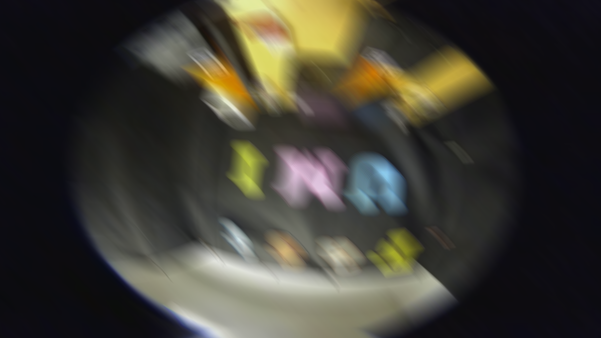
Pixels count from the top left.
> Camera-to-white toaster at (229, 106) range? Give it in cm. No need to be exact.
51 centimetres.
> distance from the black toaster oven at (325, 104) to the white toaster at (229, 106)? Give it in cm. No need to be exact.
35 centimetres.
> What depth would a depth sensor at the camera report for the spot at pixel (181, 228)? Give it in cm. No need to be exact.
87 centimetres.
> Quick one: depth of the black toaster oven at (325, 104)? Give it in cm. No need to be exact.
44 centimetres.
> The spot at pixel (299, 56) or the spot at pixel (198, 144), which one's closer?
The spot at pixel (299, 56).
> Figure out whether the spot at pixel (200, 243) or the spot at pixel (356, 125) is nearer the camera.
The spot at pixel (356, 125).
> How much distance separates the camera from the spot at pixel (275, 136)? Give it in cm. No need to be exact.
96 centimetres.
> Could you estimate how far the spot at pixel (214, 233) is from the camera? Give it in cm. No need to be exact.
106 centimetres.
